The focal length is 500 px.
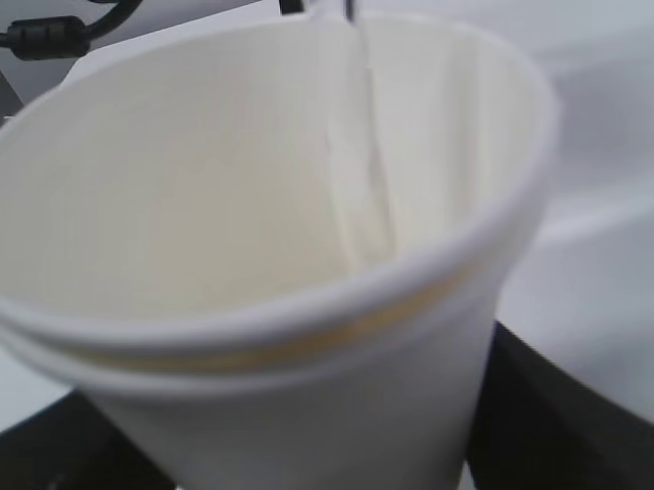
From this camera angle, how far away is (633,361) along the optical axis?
0.172 m

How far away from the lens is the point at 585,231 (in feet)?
0.730

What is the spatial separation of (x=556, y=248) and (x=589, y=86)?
0.488 feet

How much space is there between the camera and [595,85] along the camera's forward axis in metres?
0.313

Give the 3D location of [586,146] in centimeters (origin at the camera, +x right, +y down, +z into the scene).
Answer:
(13.6, -4.3, 26.9)

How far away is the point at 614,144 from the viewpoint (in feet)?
0.866

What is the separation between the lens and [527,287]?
206 mm

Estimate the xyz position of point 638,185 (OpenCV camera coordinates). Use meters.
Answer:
(0.145, -0.019, 0.238)

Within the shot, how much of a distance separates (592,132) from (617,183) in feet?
0.156

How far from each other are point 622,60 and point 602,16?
79 millimetres

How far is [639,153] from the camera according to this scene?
25.5 centimetres

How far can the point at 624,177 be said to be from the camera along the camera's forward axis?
244 mm

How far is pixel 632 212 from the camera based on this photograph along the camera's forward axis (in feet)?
0.738

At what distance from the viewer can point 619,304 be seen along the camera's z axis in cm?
19.1

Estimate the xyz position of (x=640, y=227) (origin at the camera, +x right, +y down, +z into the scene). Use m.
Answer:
(0.134, 0.000, 0.218)
